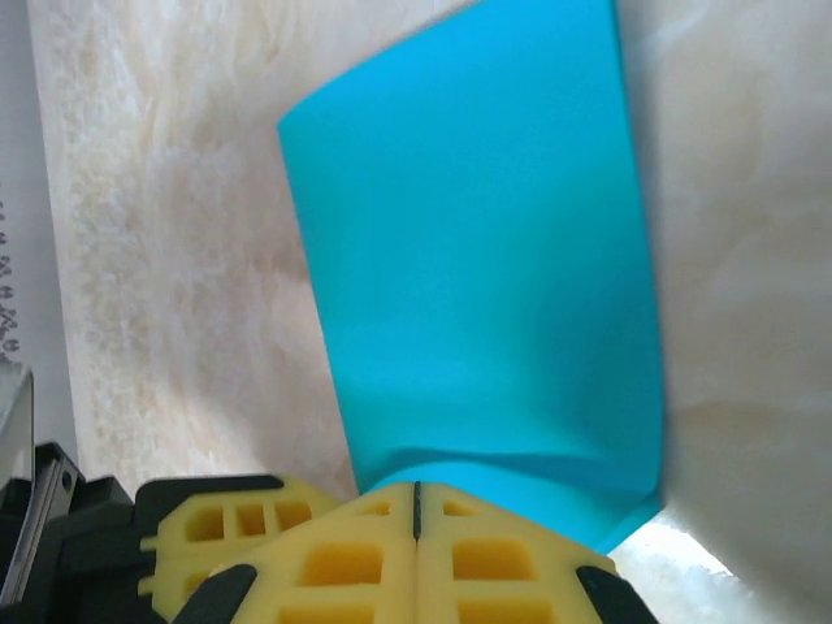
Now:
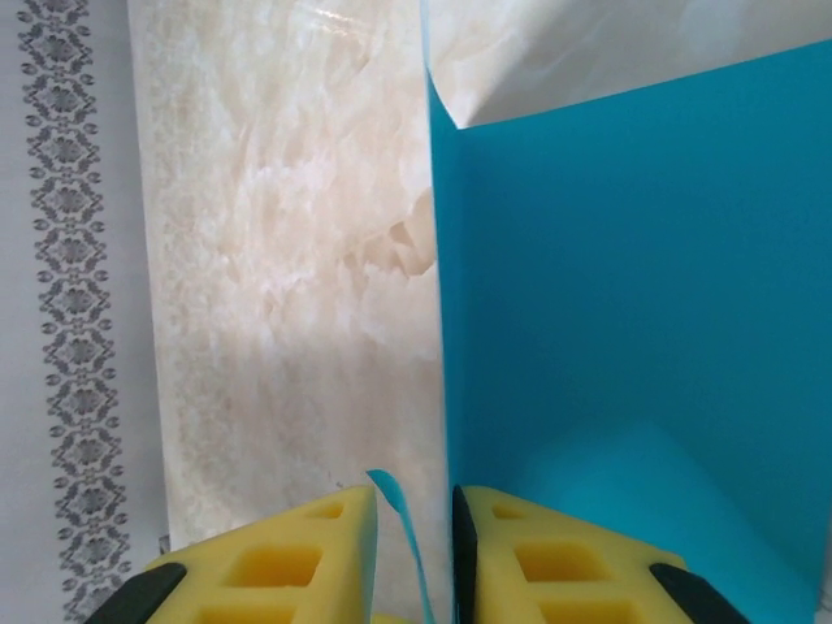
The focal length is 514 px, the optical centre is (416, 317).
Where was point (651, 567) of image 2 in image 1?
on the gripper
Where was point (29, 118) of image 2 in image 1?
out of view
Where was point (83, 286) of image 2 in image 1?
out of view
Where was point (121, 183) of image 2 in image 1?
[19, 135]
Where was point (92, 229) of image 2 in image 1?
out of view
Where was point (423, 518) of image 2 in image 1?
hidden
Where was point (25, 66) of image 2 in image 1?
out of view
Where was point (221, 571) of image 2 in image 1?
on the gripper
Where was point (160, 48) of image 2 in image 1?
out of view
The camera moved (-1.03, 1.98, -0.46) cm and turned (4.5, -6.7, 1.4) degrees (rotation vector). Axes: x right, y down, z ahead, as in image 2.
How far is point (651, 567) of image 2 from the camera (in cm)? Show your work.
Same point in image 1: it moves with the camera, so can't triangulate
Estimated depth: about 6.2 cm
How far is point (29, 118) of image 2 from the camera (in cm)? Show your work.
Same point in image 1: out of view, so can't triangulate
Estimated depth: about 57.8 cm
